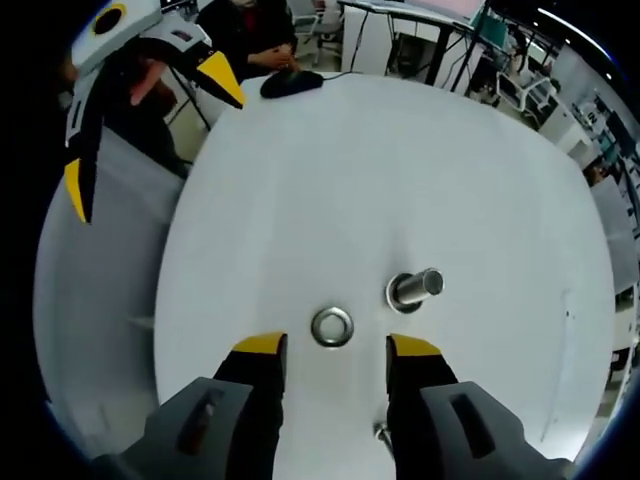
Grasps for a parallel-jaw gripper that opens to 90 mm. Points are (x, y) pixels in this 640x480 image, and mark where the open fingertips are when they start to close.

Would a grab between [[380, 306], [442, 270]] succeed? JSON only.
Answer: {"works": true}

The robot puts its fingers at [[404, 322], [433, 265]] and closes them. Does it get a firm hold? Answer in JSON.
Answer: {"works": true}

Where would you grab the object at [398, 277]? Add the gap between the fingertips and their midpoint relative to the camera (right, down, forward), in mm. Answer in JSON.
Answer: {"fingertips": [[405, 263], [422, 314]], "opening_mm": 41, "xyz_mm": [64, 33, 145]}

